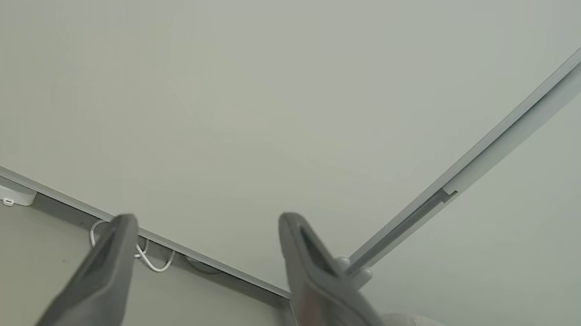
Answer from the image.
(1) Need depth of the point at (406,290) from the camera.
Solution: roughly 102.2 centimetres
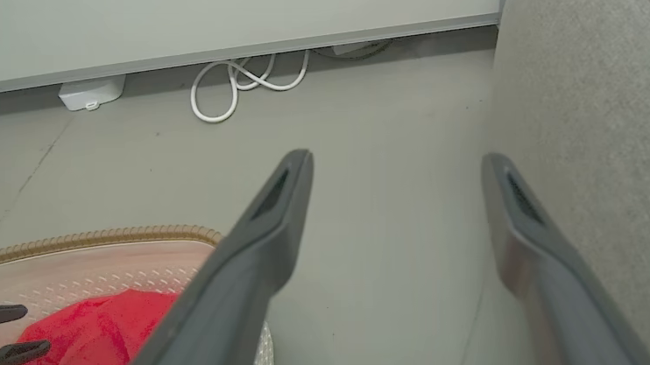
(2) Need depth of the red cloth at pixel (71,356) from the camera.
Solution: roughly 38.2 centimetres
